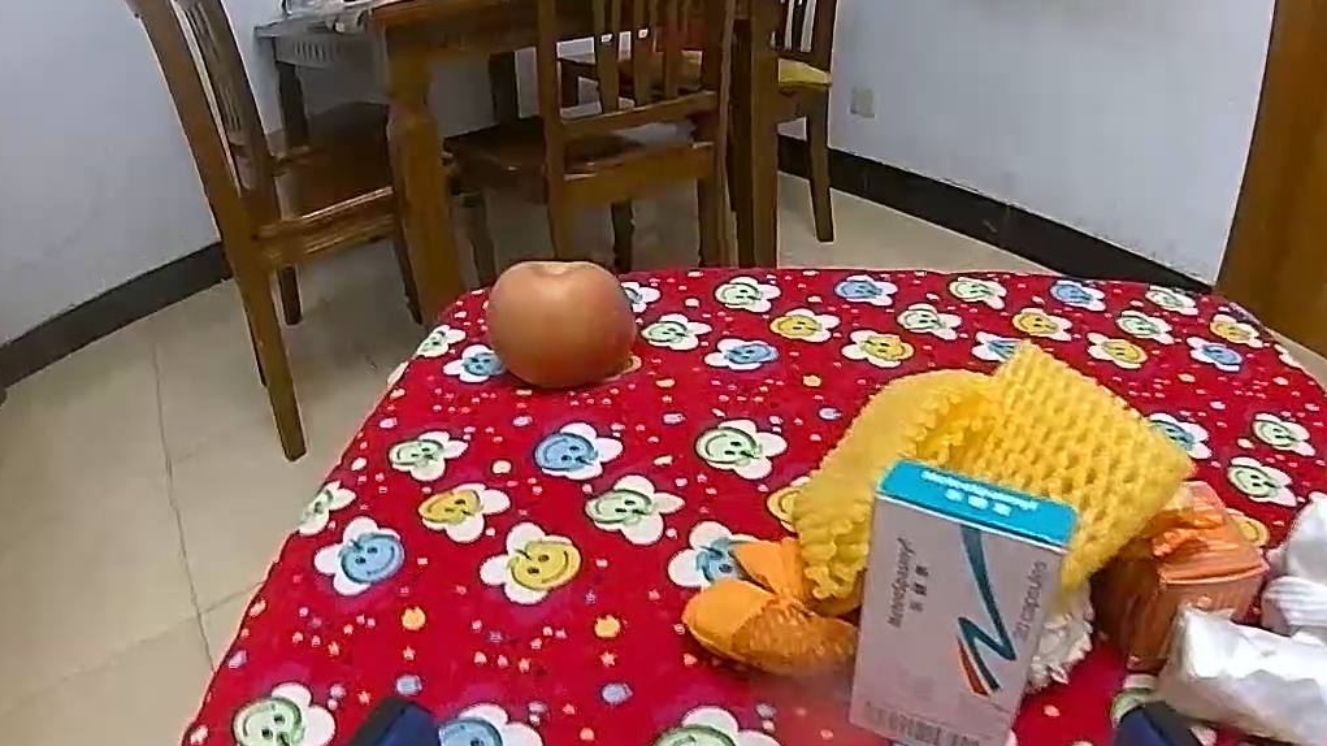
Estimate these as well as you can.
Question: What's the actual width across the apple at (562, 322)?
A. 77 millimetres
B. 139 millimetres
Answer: A

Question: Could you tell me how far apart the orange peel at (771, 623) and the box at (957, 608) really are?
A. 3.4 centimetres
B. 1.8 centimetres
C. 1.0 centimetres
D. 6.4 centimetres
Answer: D

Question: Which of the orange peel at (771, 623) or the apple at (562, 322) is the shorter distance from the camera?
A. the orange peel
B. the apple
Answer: A

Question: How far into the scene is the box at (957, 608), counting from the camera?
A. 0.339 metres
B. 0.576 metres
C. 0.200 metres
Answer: C

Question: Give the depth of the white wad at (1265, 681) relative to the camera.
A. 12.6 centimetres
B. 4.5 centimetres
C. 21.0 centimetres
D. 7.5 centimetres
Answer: C

